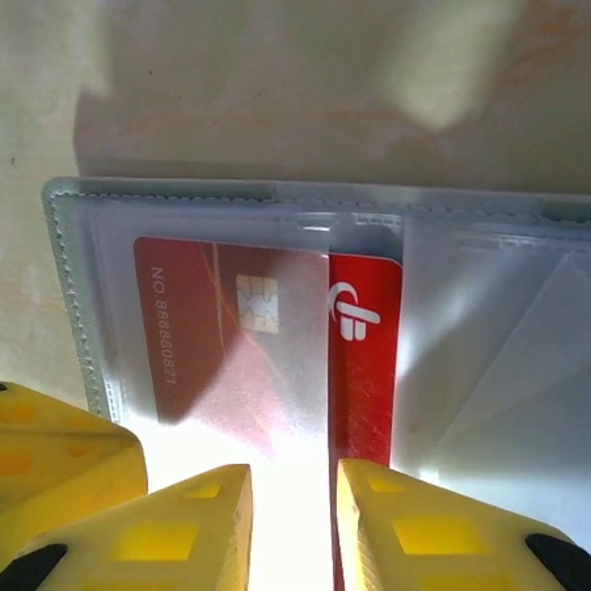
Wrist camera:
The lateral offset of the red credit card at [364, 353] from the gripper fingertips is 1.2 centimetres to the right.
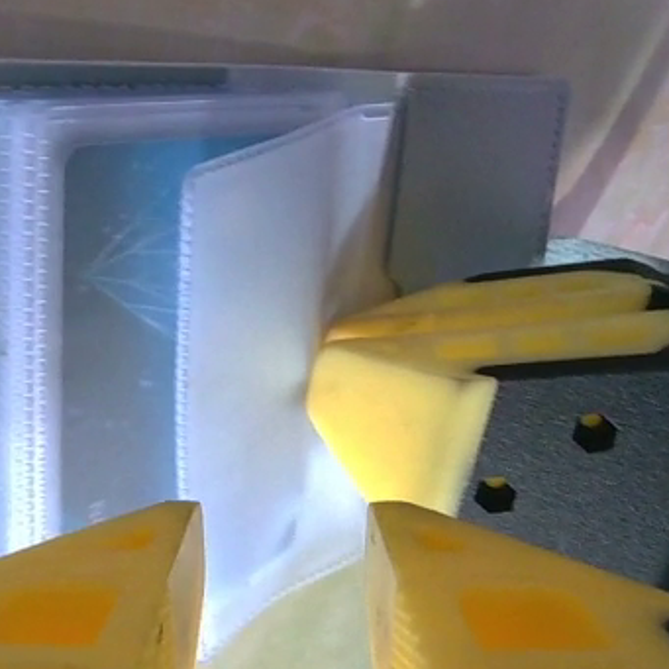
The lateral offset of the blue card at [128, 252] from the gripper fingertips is 2.2 centimetres to the left.
